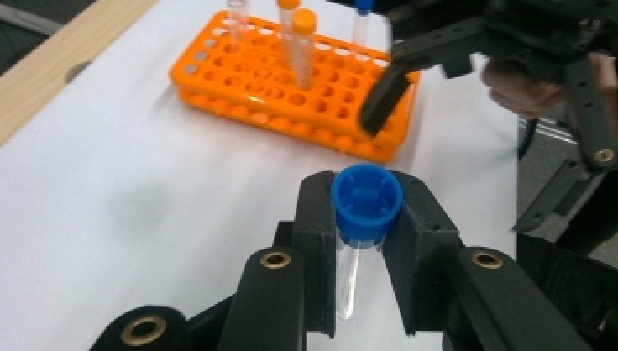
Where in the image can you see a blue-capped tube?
[361,15]

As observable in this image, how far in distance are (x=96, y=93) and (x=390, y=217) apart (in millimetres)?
421

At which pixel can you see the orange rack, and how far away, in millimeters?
(289, 94), 359 millimeters

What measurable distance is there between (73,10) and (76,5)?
1.40 inches

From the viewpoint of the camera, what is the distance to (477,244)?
13.29 inches

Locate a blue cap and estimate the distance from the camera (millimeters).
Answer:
(366,202), 95 millimeters

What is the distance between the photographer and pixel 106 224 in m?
0.327

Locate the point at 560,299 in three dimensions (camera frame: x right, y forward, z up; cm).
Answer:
(29.5, 41.0, -14.6)

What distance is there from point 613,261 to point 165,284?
133.2 centimetres

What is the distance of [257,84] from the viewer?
367 mm

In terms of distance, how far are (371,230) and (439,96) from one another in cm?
39.5

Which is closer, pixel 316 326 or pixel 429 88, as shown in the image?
pixel 316 326

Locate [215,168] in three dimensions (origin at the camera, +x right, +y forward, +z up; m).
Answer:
(-0.092, 0.364, 0.007)

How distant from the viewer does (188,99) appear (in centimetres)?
38.6

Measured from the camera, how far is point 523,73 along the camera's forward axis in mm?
199

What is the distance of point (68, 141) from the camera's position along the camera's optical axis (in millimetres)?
371

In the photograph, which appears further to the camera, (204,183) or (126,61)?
(126,61)

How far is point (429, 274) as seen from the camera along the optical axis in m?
0.077

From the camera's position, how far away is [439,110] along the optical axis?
0.426 meters

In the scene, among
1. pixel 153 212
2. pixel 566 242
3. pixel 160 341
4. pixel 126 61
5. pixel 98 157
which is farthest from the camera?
pixel 566 242
